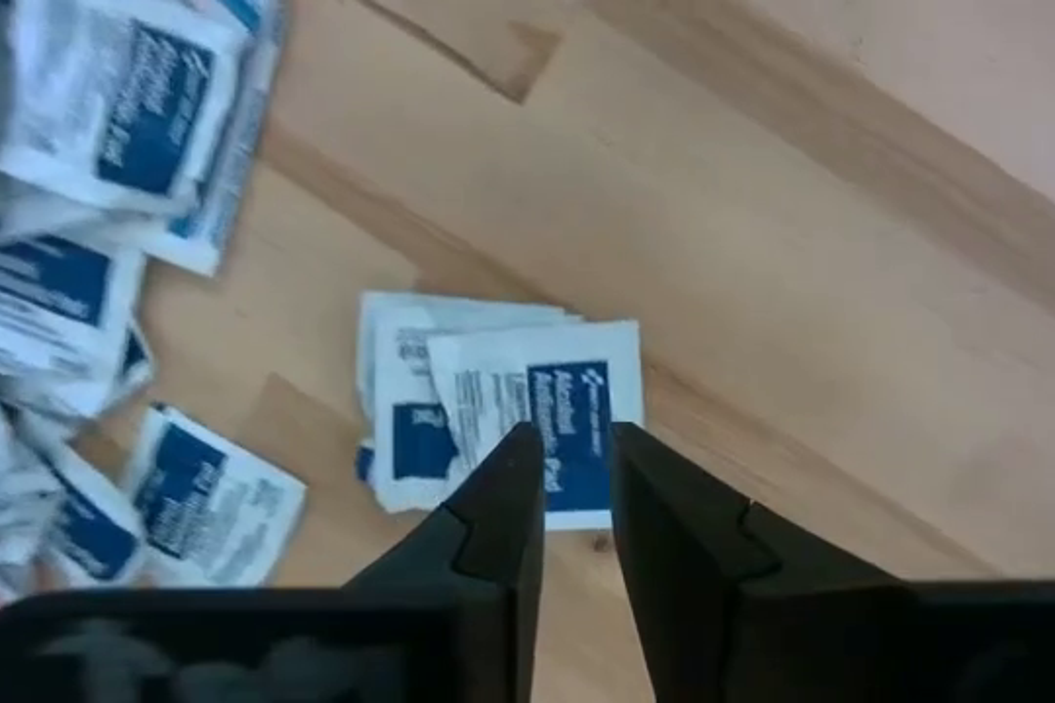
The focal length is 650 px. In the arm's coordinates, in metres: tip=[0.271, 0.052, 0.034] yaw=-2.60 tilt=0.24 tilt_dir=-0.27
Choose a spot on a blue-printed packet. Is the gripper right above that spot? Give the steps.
Blue-printed packet: pixel (530, 399)
Where the gripper would land: (606, 395)
Gap right in the image: about -0.018 m
Gap up in the image: about -0.001 m
Image right, in the arm's axes = (cos(yaw), sin(yaw)) = (cos(-2.60), sin(-2.60)) = (-0.857, -0.516)
Image up, in the arm's axes = (-sin(yaw), cos(yaw)) = (0.516, -0.857)
Move = gap right * image right + gap up * image up = -0.018 * (-0.857, -0.516) + (-0.001) * (0.516, -0.857) = (0.015, 0.010) m
Goal = tip + move = (0.271, 0.052) + (0.015, 0.010) = (0.286, 0.062) m
Length of the move = sqrt(0.015^2 + 0.010^2) = 0.018 m
Lined up (within 0.02 m)? 0.018 < 0.02, so yes
